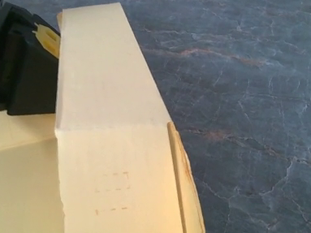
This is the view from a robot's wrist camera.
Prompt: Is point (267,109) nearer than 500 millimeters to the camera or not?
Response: Yes

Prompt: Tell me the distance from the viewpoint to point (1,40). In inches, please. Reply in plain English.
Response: The estimated depth of point (1,40) from the camera is 8 inches.

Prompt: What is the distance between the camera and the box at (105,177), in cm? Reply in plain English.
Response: The box at (105,177) sits 9 centimeters from the camera.

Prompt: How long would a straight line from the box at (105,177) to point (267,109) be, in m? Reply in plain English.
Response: A straight line from the box at (105,177) to point (267,109) would be 0.22 meters long.

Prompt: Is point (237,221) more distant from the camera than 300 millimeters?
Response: No

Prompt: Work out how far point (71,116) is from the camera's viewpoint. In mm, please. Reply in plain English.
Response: Point (71,116) has a depth from the camera of 105 millimeters.

